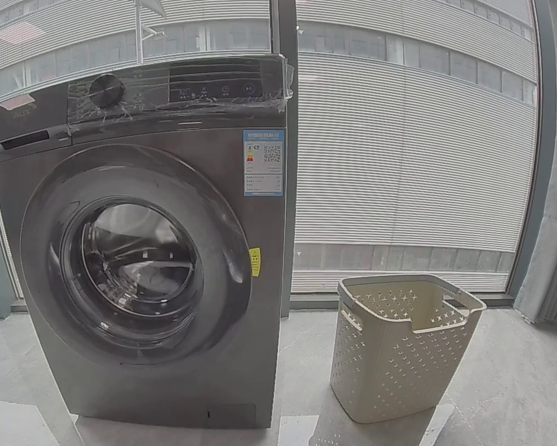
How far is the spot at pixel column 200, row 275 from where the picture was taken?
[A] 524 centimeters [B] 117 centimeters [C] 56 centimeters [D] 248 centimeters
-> C
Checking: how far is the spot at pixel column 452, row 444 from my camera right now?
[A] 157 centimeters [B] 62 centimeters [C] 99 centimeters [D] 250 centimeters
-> B
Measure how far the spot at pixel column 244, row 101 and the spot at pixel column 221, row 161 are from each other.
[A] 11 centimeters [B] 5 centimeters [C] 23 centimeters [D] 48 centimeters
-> A
